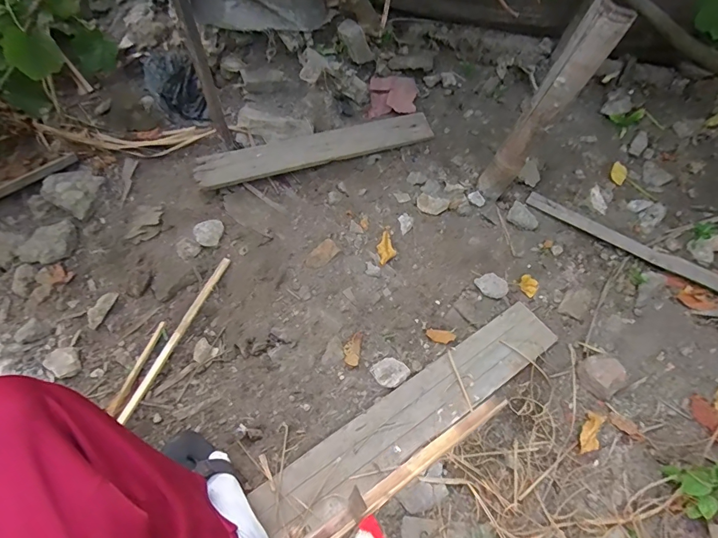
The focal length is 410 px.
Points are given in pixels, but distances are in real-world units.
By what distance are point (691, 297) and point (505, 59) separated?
0.747 meters

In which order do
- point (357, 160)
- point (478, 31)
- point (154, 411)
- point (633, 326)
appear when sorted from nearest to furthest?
point (154, 411)
point (633, 326)
point (357, 160)
point (478, 31)

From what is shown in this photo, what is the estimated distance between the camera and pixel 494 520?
0.647 m

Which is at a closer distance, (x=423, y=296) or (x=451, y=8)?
(x=423, y=296)

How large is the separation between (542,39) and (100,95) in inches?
46.81

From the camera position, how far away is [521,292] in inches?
35.08

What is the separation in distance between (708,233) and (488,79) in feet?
2.114

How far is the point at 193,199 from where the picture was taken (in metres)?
0.950

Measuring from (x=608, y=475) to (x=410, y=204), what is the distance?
25.99 inches

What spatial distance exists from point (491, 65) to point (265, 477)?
114.0cm

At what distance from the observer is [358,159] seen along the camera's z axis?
3.383 feet

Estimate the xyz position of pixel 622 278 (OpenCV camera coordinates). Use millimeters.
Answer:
(583, 21, 900)

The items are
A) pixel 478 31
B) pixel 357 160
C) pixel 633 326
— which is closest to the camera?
pixel 633 326

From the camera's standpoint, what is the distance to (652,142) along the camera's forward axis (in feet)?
3.471

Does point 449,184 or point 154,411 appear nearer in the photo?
point 154,411

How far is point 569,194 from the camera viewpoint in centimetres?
99.2

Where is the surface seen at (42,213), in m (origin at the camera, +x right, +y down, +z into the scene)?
(-0.722, -0.127, 0.927)

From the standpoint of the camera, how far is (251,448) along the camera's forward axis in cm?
72.7

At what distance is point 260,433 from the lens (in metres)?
0.740

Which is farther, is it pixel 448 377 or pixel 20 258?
pixel 20 258

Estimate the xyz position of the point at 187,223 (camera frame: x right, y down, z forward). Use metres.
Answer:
(-0.389, -0.104, 0.924)

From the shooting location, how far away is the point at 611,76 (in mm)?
1100

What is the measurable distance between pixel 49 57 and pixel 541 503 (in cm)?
124.8
